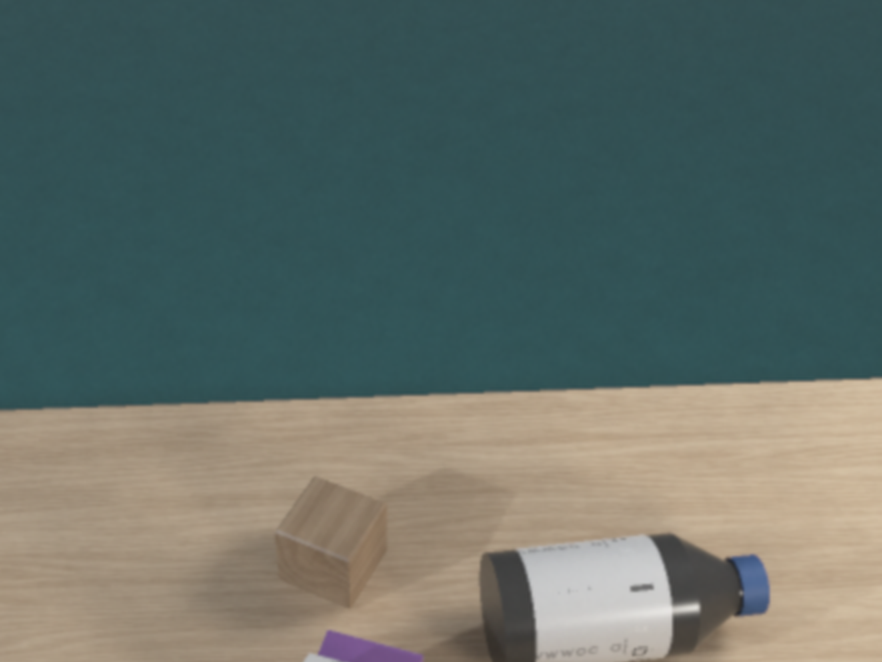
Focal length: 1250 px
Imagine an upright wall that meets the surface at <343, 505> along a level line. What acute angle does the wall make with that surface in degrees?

90

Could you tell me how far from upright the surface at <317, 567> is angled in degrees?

0

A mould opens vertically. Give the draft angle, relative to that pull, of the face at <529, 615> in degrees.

52

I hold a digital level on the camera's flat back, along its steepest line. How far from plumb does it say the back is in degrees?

42

